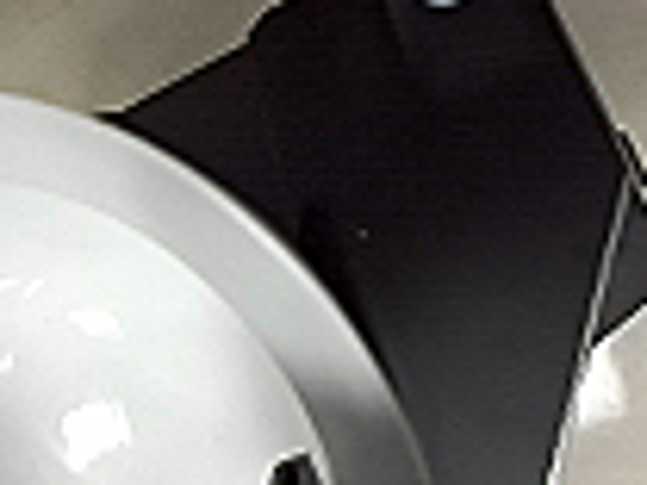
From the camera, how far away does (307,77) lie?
466 millimetres

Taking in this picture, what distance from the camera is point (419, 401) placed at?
399mm

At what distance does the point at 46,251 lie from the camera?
158 millimetres

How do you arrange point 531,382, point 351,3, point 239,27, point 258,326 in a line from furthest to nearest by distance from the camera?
point 239,27
point 351,3
point 531,382
point 258,326

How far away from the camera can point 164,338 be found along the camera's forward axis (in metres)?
0.164

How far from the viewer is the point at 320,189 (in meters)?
0.447

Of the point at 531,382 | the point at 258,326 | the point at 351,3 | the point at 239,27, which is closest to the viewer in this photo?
the point at 258,326

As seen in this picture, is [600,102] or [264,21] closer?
[600,102]

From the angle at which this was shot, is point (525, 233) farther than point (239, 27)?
No

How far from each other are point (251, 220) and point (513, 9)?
36.0cm

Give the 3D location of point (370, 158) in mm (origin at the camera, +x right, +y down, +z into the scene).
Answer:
(35, -65, 438)

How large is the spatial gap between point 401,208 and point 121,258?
29.3 cm

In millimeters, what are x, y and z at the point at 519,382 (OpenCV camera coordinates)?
(124, 90, 379)

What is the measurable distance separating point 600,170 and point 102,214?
0.337 m

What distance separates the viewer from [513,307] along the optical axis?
1.273 ft

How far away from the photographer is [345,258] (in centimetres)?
43.2

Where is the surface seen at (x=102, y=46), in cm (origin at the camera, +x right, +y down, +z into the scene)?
(-36.5, -32.6, 89.0)

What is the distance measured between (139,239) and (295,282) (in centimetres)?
4.7

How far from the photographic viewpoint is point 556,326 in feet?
1.237

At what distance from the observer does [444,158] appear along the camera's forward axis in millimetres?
420

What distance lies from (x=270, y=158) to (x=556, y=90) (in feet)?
0.736

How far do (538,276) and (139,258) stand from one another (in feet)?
0.984

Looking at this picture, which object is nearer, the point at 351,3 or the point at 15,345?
the point at 15,345
